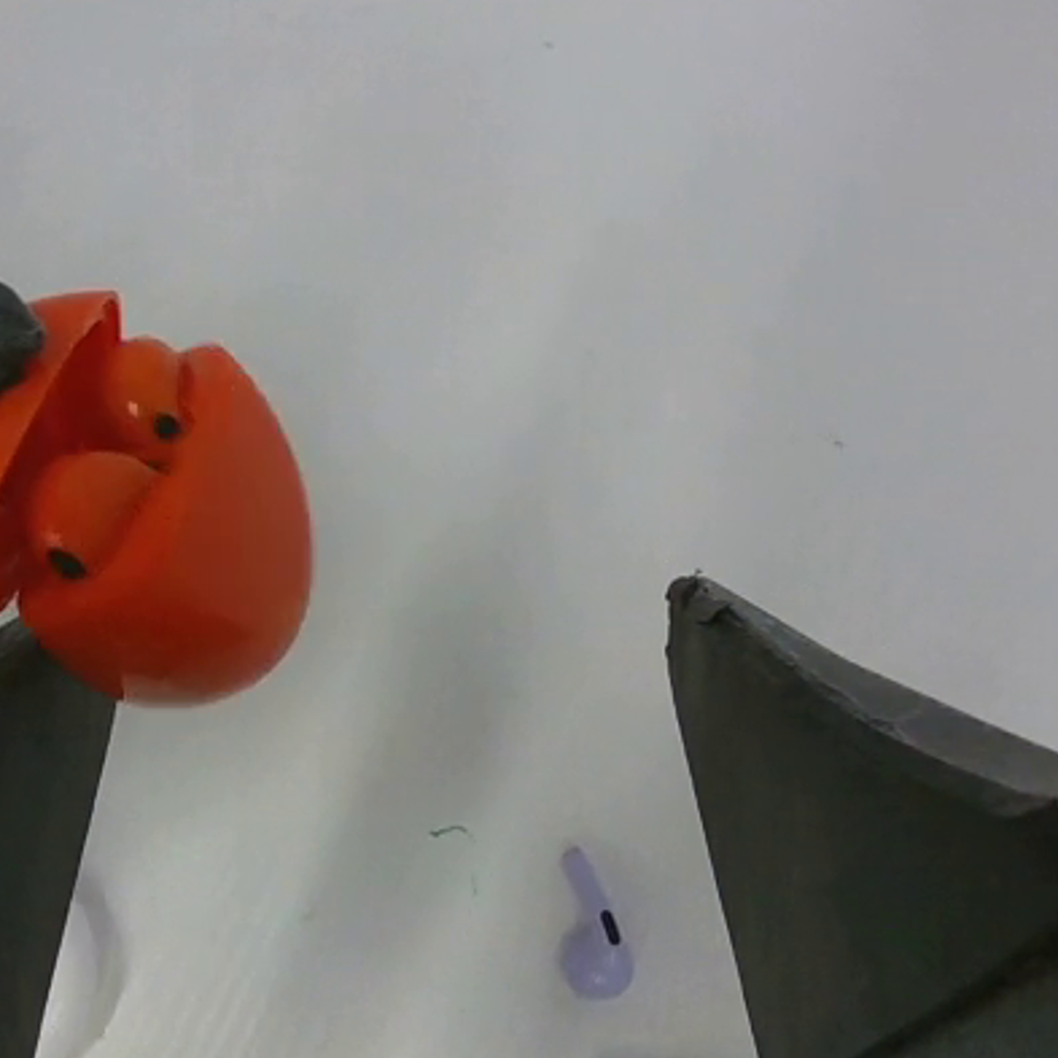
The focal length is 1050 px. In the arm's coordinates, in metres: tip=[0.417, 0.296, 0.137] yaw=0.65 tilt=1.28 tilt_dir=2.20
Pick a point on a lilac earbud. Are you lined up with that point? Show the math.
Lilac earbud: pixel (596, 954)
Spot straight below the gripper: (353, 736)
Error right in the picture ≈ 0.057 m
Error up in the picture ≈ -0.049 m
Picture right, in the arm's axes = (cos(yaw), sin(yaw)) = (cos(0.65), sin(0.65)) = (0.796, 0.605)
Picture up, in the arm's axes = (-sin(yaw), cos(yaw)) = (-0.605, 0.796)
Move = error right × picture right + error up × picture up = 0.057 × (0.796, 0.605) + (-0.049) × (-0.605, 0.796) = (0.075, -0.005) m
Target = tip + move = (0.417, 0.296) + (0.075, -0.005) = (0.492, 0.291) m
Length of the move = √(0.075² + (-0.005)²) = 0.075 m
Lined up (within 0.02 m)? 0.075 ≥ 0.02, so no
